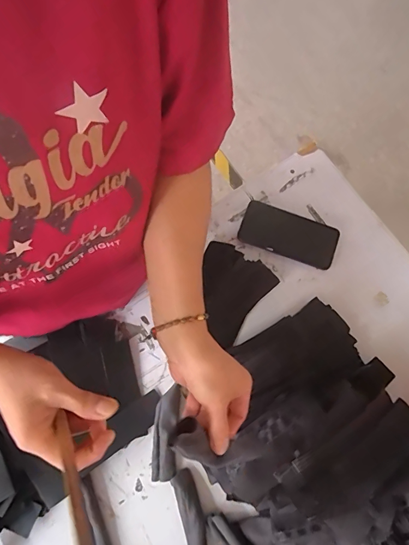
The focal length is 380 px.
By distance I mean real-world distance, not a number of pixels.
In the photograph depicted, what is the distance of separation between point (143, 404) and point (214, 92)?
460mm

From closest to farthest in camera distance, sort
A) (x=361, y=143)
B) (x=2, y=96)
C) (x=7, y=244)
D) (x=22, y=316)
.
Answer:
1. (x=2, y=96)
2. (x=7, y=244)
3. (x=22, y=316)
4. (x=361, y=143)

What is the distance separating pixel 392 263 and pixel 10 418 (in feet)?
1.974

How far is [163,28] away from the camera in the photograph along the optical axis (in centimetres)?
24.5

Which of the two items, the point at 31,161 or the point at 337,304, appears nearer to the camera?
the point at 31,161

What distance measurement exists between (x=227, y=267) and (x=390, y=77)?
5.377 feet

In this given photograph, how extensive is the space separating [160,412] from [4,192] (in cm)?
42.9

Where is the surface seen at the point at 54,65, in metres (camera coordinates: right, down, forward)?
(-0.086, -0.119, 0.220)

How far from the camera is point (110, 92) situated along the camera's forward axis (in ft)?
0.819

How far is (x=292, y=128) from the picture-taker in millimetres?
1481

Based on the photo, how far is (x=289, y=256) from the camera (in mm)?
650

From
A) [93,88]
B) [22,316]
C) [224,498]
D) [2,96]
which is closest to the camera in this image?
[2,96]

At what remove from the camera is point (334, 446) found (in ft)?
1.613

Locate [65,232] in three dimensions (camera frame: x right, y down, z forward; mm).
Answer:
(-117, -34, 321)

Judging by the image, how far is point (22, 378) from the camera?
340 millimetres

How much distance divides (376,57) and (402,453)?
184.9 cm

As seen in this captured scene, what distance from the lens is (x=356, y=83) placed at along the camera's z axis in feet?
5.637

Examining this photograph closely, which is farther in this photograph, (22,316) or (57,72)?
(22,316)

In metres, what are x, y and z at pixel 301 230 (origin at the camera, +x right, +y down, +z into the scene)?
(0.169, -0.073, 0.664)

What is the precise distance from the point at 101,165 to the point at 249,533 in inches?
21.03

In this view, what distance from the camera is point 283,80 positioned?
148.5 centimetres

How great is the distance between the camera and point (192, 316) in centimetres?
38.7

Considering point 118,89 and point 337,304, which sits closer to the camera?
point 118,89
